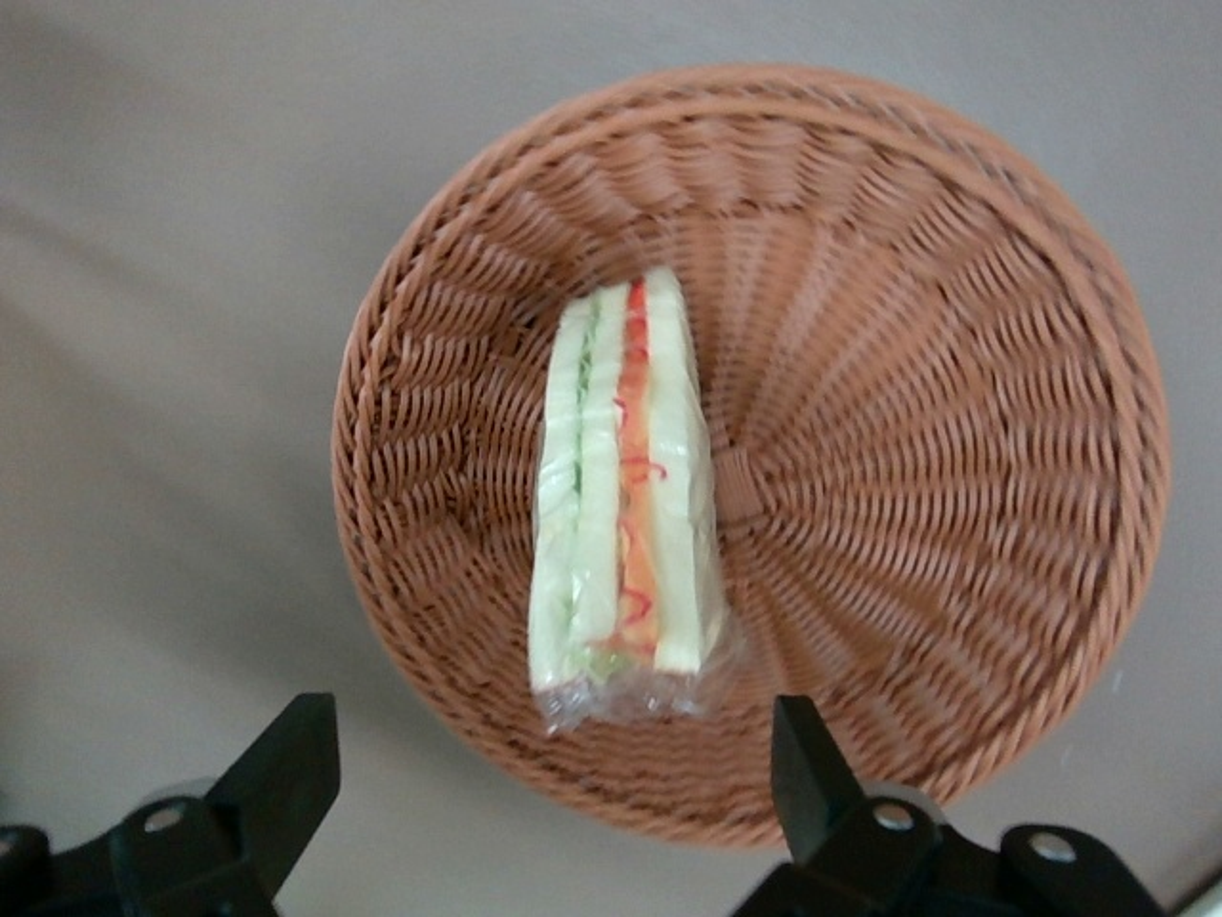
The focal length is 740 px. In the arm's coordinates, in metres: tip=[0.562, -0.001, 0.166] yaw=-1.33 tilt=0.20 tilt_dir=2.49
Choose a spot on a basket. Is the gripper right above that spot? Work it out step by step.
Basket: at (936, 411)
Spot straight below the gripper: (596, 612)
Gap right in the image ≈ 0.114 m
Gap up in the image ≈ 0.035 m
Image right, in the arm's axes = (cos(yaw), sin(yaw)) = (cos(-1.33), sin(-1.33)) = (0.238, -0.971)
Image up, in the arm's axes = (-sin(yaw), cos(yaw)) = (0.971, 0.238)
Move = gap right · image right + gap up · image up = 0.114 · (0.238, -0.971) + 0.035 · (0.971, 0.238) = (0.061, -0.102) m
Goal = tip + move = (0.562, -0.001) + (0.061, -0.102) = (0.623, -0.103) m
Length of the move = √(0.061² + (-0.102)²) = 0.119 m
Lined up (within 0.02 m)? 0.119 ≥ 0.02, so no
